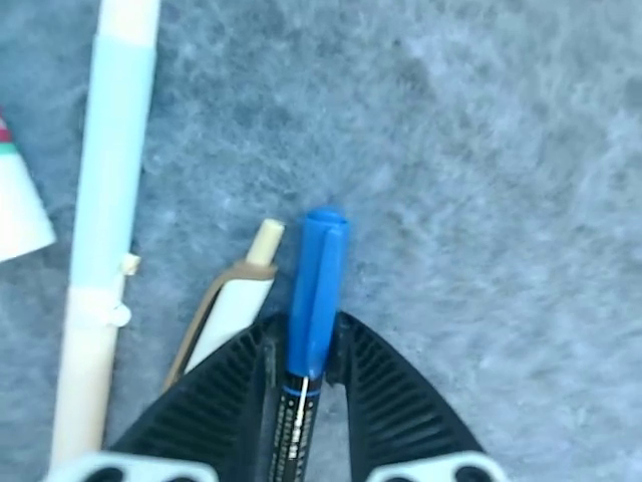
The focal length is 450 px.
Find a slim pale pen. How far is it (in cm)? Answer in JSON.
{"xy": [123, 60], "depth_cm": 9.7}
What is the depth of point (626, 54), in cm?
10.4
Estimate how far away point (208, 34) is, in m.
0.103
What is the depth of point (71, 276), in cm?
11.0
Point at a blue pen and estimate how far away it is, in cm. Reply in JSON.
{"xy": [324, 243], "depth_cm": 10.2}
